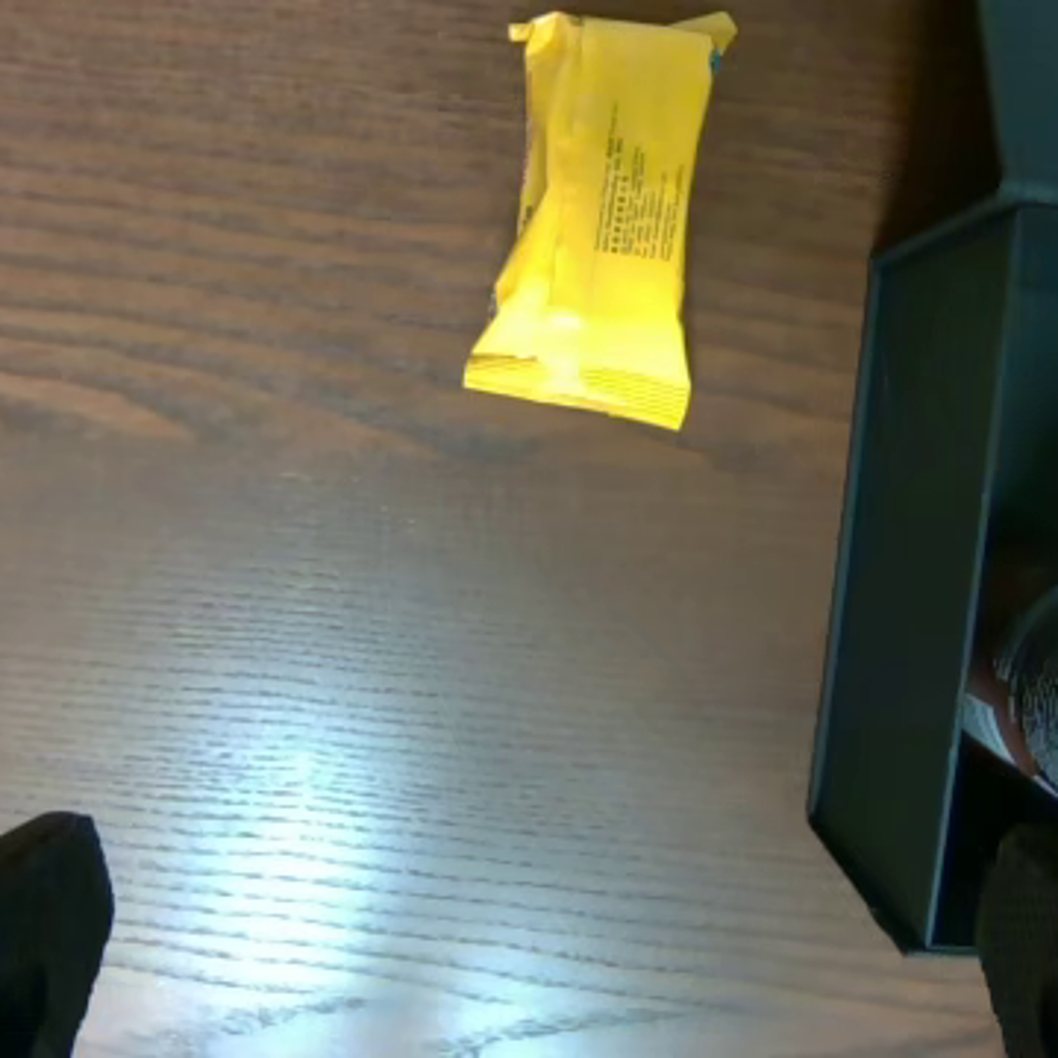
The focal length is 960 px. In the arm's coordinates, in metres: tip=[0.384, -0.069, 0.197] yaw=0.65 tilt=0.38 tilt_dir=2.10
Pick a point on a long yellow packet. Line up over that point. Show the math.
Long yellow packet: at (580, 342)
Where the gripper would land: (505, 585)
Gap right in the picture ≈ 0.020 m
Gap up in the picture ≈ 0.073 m
Picture right, in the arm's axes = (cos(yaw), sin(yaw)) = (cos(0.65), sin(0.65)) = (0.796, 0.605)
Picture up, in the arm's axes = (-sin(yaw), cos(yaw)) = (-0.605, 0.796)
Move = gap right × picture right + gap up × picture up = 0.020 × (0.796, 0.605) + 0.073 × (-0.605, 0.796) = (-0.028, 0.070) m
New position = tip + move = (0.384, -0.069) + (-0.028, 0.070) = (0.356, 0.001) m
Distance to move = √((-0.028)² + 0.070²) = 0.075 m
Already lined up (within 0.02 m)? 0.075 ≥ 0.02, so no
